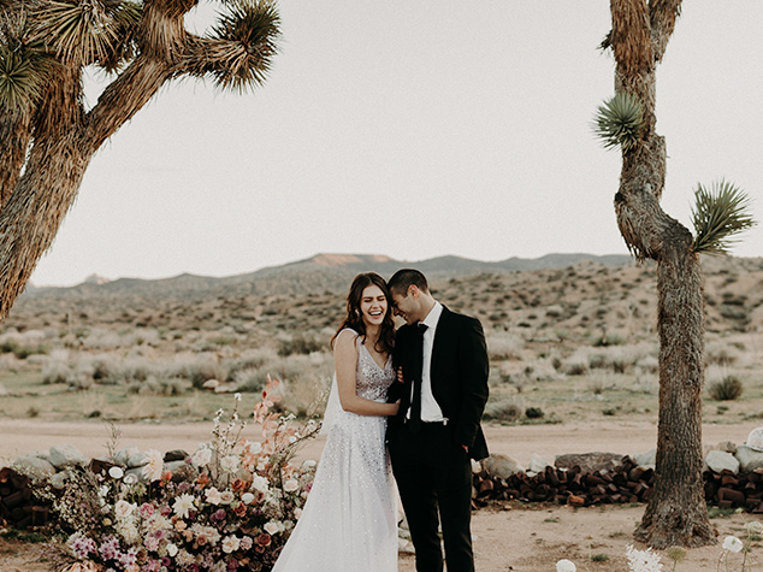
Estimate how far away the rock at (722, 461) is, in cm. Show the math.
Edge pixels: (704, 461), (739, 461)
True span ≈ 34.6 cm
Span in pixels = 739 - 704 = 35 px
Focal length ≈ 910 px
Distance from the camera = focal length × true span / span in pixels = 910 × 34.6 / 35 = 899.6 cm
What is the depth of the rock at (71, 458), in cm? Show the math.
Edge pixels: (48, 459), (84, 454)
True span ≈ 34.7 cm
Span in pixels = √((84 - 48)² + (459 - 454)²) = 36 px
Distance from the camera = focal length × true span / span in pixels = 910 × 34.7 / 36 = 877.1 cm
